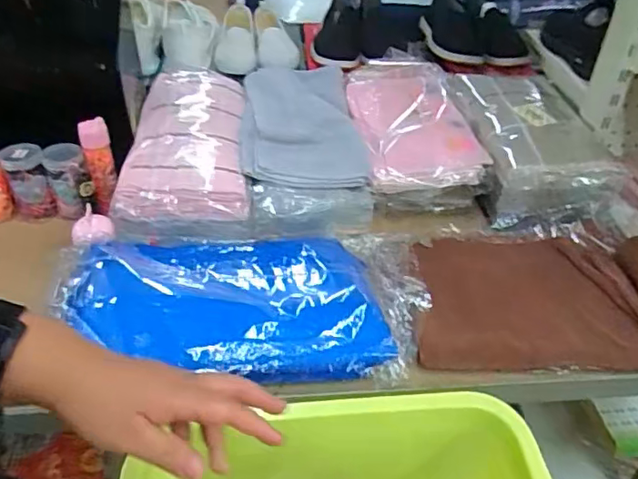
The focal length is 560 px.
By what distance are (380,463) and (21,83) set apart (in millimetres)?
821

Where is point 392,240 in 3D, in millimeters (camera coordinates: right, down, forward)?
(106, 2, 796)

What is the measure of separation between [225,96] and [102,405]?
66.2 centimetres

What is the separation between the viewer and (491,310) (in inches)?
27.28

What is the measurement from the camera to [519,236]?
0.81 m

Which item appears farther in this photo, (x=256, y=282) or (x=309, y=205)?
(x=309, y=205)

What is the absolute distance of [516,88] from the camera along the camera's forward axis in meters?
0.97

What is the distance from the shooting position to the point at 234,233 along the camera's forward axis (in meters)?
0.78

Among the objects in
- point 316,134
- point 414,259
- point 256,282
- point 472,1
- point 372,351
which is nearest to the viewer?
point 372,351

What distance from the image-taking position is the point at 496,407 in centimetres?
56.5

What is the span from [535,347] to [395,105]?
1.530ft

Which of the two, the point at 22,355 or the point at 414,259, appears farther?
the point at 414,259

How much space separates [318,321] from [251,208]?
198 mm

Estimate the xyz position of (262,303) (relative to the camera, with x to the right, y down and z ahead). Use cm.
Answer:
(-6.5, 7.4, 64.6)

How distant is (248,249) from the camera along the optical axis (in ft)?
2.33

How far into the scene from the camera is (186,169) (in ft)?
2.49

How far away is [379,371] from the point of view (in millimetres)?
601

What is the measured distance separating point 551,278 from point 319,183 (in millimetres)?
343

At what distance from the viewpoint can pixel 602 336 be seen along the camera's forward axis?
651 mm

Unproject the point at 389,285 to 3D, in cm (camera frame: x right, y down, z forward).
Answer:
(9.3, 6.0, 72.3)

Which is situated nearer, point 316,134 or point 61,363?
point 61,363

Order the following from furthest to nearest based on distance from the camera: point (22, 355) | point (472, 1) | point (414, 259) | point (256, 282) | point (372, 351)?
point (472, 1) → point (414, 259) → point (256, 282) → point (372, 351) → point (22, 355)

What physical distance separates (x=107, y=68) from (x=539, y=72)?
77.9cm
